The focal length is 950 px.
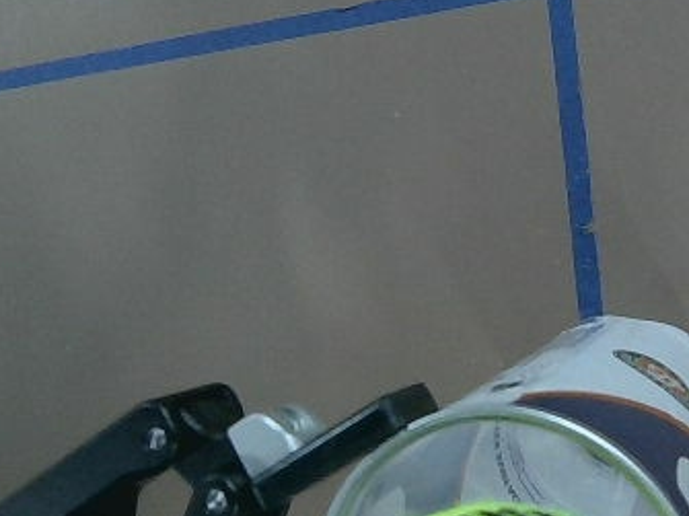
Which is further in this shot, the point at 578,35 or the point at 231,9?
the point at 231,9

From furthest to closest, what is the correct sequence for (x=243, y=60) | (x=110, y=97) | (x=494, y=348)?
(x=110, y=97)
(x=243, y=60)
(x=494, y=348)

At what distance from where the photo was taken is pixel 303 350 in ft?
1.421

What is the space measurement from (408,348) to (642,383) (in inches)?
7.16

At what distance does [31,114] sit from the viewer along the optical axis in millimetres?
488

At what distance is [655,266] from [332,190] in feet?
0.471

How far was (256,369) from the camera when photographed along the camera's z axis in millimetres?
444

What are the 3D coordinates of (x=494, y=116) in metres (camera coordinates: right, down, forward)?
(0.063, -0.059, 0.390)

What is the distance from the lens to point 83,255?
480mm

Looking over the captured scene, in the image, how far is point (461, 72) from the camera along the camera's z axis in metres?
0.395

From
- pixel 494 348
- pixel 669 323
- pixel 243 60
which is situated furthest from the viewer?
pixel 243 60

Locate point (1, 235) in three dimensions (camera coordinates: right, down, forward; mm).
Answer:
(-174, -12, 499)

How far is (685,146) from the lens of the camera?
360mm

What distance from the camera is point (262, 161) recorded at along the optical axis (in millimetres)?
436

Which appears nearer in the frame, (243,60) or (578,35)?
(578,35)

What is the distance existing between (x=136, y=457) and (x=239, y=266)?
23.2 centimetres

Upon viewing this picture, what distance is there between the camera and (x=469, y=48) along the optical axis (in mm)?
393

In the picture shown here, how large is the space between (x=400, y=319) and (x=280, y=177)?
0.278 ft

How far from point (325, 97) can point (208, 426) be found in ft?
0.774

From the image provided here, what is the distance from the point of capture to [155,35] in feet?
1.495

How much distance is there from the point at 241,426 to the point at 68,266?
0.300 metres

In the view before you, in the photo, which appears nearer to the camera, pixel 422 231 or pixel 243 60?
pixel 422 231

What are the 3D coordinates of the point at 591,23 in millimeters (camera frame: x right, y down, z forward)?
(99, -95, 372)
